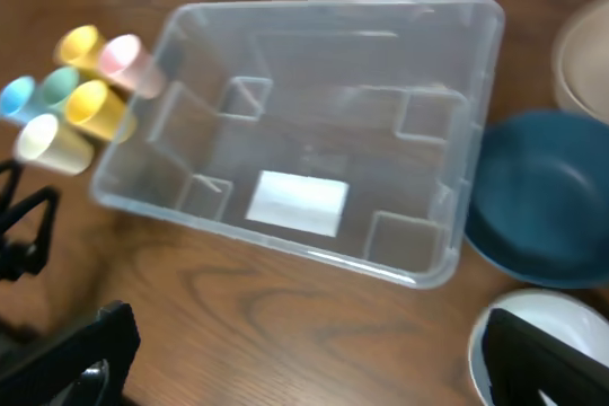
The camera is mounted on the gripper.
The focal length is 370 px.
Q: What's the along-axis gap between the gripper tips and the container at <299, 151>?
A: approximately 401 mm
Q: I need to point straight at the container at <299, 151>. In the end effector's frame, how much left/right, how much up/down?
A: left 10 mm and down 71 mm
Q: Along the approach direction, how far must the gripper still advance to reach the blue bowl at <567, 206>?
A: approximately 264 mm
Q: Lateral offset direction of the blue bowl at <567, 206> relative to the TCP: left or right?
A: right
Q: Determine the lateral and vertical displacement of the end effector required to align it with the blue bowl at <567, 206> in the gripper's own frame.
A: right 267 mm and down 87 mm
